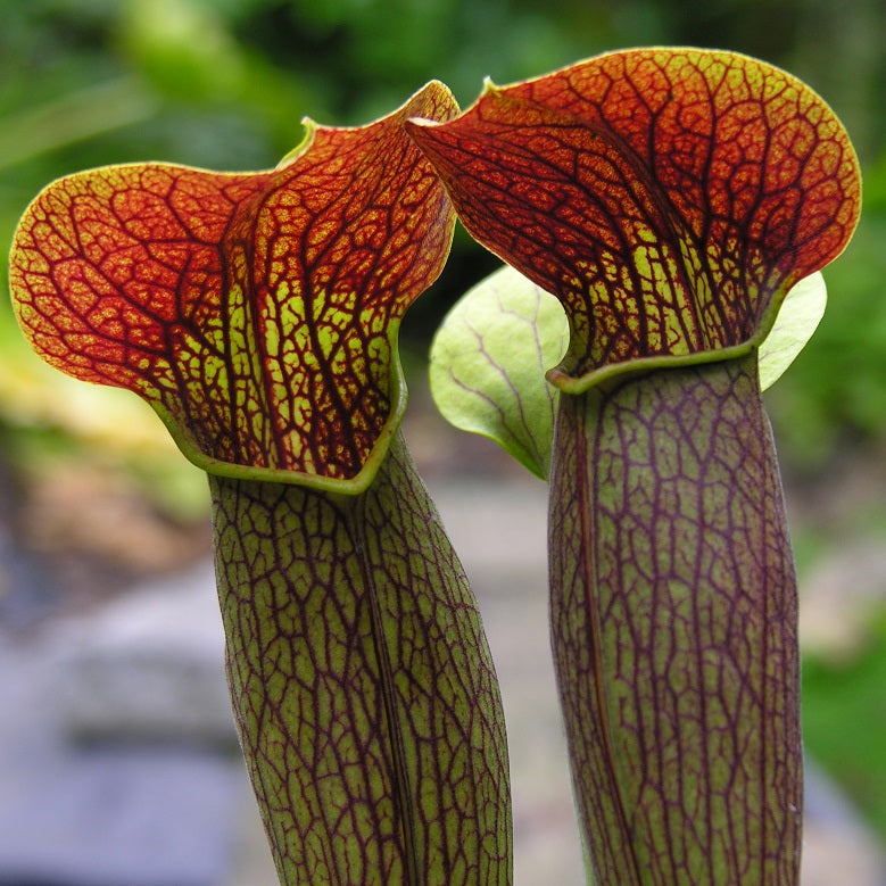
please estimate depth for the green leaf in background at (536, 340)
A) 23cm
B) 47cm

A)

Let me know the depth of the point at (708, 665).
A) 166cm
B) 19cm
C) 81cm
D) 39cm

B)

what is distance of the point at (266, 182) to the camera
A) 27cm
B) 19cm

B)

Depth to the point at (454, 140), please.
A) 19cm
B) 13cm

A)

How long would a straight line from the green leaf in background at (536, 340) to the point at (708, 665) be?
A) 16cm
B) 6cm
C) 10cm
D) 4cm

B)

In the actual world, the point at (454, 140) is how far from the point at (266, 182)?
A) 1cm
B) 2cm

B)

